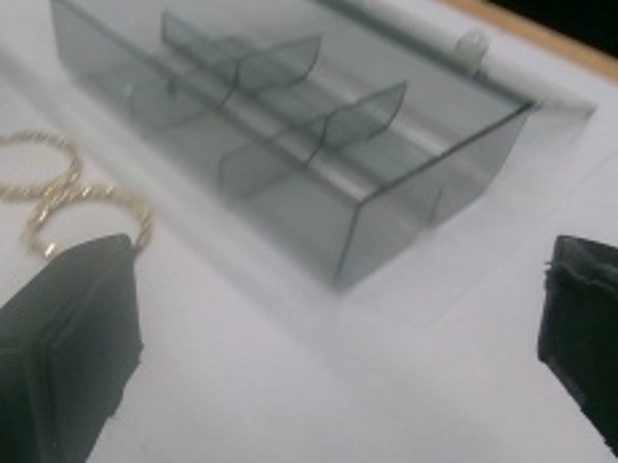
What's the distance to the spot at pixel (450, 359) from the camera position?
The spot at pixel (450, 359) lies at roughly 198 millimetres from the camera.

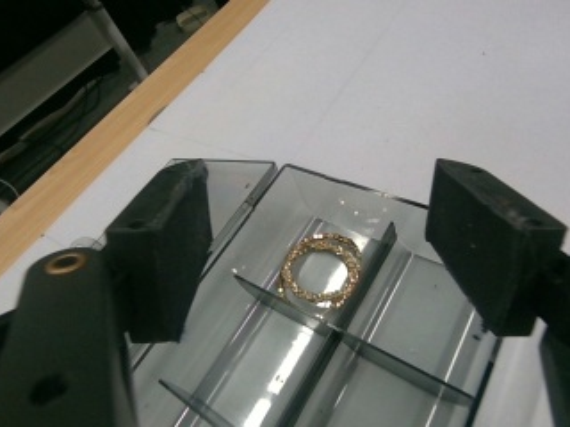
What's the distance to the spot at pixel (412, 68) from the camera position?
The spot at pixel (412, 68) lies at roughly 292 millimetres from the camera.

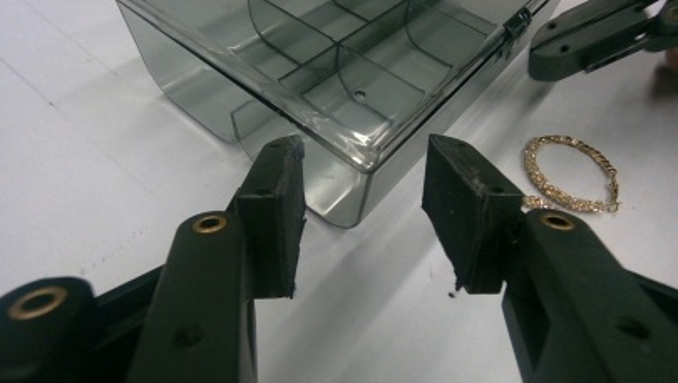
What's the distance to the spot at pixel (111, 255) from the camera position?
The spot at pixel (111, 255) lies at roughly 127 millimetres from the camera.

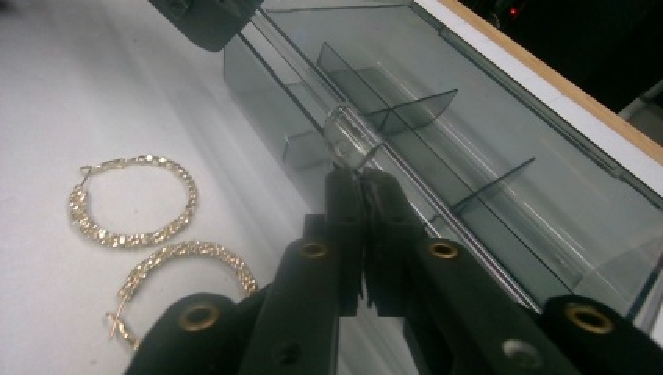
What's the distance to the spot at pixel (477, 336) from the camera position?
The spot at pixel (477, 336) lies at roughly 48 millimetres from the camera.

